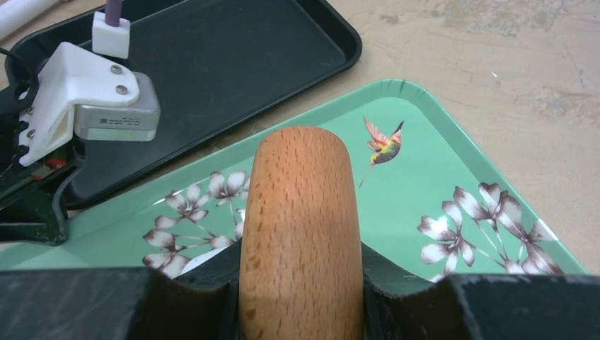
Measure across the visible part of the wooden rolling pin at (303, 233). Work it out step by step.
Actual size: about 3.1 cm
Edge pixels: (243, 233), (359, 233)
Apparent size = 359 - 243 = 116 px
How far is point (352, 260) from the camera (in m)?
0.08
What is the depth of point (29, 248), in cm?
25.7
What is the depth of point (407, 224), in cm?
26.2
